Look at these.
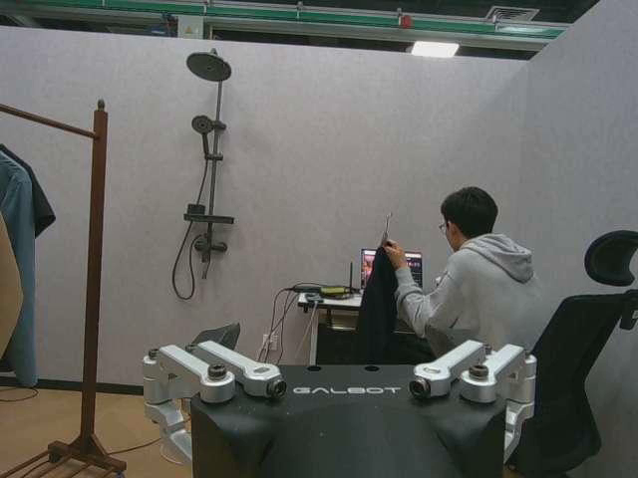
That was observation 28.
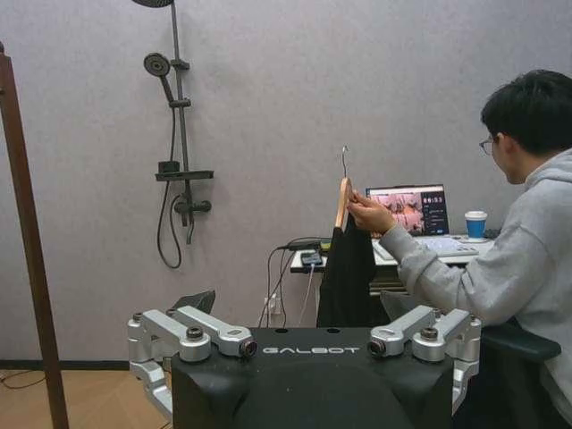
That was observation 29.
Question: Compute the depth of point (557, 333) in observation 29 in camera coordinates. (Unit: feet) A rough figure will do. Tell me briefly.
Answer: Around 2 feet.

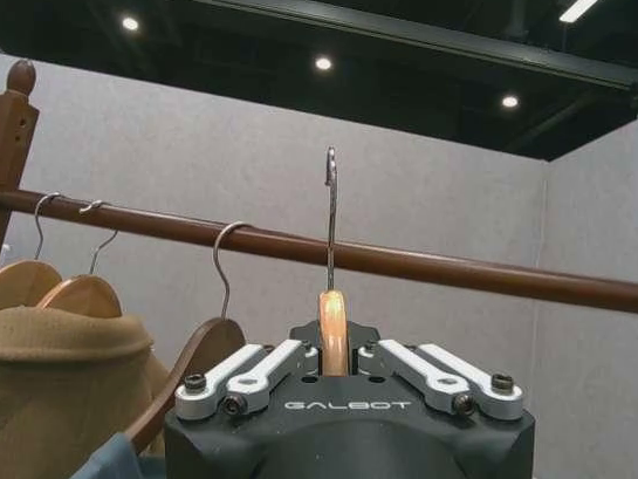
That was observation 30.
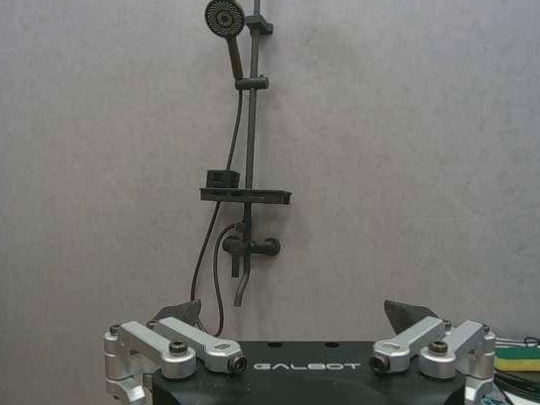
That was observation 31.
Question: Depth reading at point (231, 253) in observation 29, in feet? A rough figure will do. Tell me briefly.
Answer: Around 6 feet.

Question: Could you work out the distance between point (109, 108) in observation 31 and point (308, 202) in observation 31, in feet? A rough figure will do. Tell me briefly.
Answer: Just about 3 feet.

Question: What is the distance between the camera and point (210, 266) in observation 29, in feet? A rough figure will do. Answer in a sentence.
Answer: Point (210, 266) in observation 29 sits about 6 feet away.

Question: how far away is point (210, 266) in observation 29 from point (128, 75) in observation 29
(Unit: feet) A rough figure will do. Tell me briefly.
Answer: 4 feet or so.

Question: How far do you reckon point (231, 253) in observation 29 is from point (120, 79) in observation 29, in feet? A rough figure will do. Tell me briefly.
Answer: Looks like 4 feet.

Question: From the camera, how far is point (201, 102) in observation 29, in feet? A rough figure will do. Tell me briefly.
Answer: Roughly 5 feet.

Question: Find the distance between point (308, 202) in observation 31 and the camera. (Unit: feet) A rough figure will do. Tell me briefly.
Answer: 4 feet.

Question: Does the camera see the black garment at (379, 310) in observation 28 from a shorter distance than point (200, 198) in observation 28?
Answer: yes

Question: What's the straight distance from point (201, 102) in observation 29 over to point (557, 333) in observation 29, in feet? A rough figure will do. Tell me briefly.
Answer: Around 5 feet.

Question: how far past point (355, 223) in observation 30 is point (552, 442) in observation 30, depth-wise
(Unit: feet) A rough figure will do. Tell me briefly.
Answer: About 1 foot further away.

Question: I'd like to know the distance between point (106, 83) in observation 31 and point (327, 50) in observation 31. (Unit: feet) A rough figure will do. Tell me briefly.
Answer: roughly 3 feet

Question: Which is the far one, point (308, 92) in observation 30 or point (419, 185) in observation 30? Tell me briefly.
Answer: Farther: point (308, 92) in observation 30

